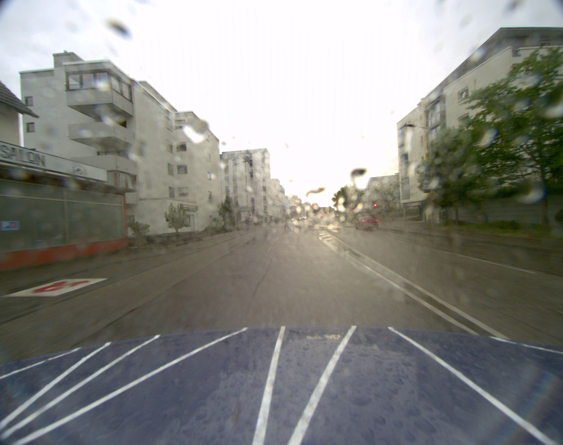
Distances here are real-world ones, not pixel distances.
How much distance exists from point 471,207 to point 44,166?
26222mm

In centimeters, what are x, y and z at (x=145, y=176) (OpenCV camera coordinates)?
(-1322, -443, 2043)

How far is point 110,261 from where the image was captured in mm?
8532

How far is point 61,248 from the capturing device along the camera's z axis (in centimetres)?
861

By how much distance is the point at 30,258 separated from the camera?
24.9 ft

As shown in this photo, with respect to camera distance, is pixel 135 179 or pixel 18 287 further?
pixel 135 179

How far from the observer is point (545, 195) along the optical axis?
1069 centimetres

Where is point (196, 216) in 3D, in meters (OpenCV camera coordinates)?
(-10.16, -0.75, 25.13)

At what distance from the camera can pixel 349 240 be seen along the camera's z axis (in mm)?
14375

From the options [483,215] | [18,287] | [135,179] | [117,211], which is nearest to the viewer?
[18,287]

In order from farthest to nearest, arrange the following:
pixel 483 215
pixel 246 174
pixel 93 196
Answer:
pixel 246 174
pixel 483 215
pixel 93 196

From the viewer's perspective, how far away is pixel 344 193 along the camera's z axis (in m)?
59.4

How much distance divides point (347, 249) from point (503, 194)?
1377 cm

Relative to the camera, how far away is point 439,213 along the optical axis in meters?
21.1

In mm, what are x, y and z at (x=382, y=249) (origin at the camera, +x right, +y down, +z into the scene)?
(4927, 1321, 10171)

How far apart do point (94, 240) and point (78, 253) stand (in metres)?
0.88

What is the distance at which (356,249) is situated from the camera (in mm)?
10481

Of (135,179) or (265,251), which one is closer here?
(265,251)

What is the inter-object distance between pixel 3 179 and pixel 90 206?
9.72 ft

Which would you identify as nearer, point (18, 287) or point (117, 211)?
point (18, 287)

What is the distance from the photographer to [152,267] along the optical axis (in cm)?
761

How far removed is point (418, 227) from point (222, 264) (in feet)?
73.1

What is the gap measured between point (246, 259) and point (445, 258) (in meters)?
7.59
